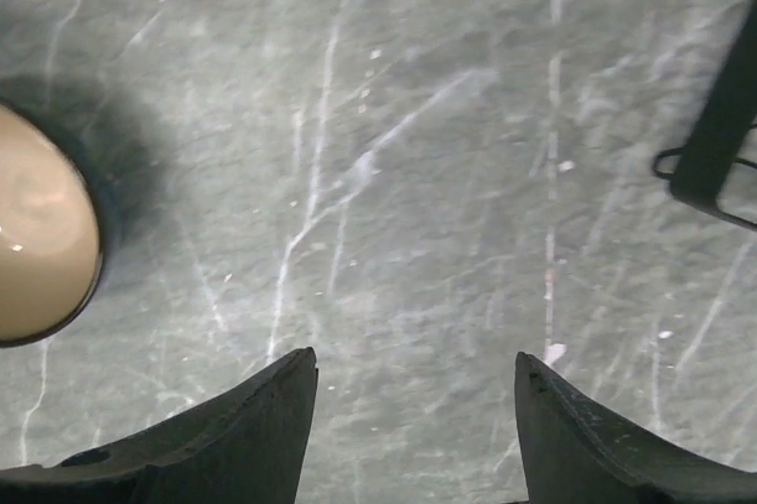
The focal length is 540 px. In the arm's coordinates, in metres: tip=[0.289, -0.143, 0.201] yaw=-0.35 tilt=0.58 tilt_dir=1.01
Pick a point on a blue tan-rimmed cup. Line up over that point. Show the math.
Blue tan-rimmed cup: pixel (15, 223)
Spot straight below the gripper: (385, 233)
Gap right in the image ~ -0.203 m
Gap up in the image ~ 0.011 m
Image right, in the arm's axes = (cos(yaw), sin(yaw)) = (cos(-0.35), sin(-0.35)) = (0.939, -0.343)
Image up, in the arm's axes = (-sin(yaw), cos(yaw)) = (0.343, 0.939)
Move = gap right * image right + gap up * image up = -0.203 * (0.939, -0.343) + 0.011 * (0.343, 0.939) = (-0.187, 0.080) m
Target = tip + move = (0.289, -0.143) + (-0.187, 0.080) = (0.102, -0.063) m
Length of the move = sqrt((-0.187)**2 + 0.080**2) = 0.203 m
Lined up before moving (within 0.02 m)? 0.203 >= 0.02, so no
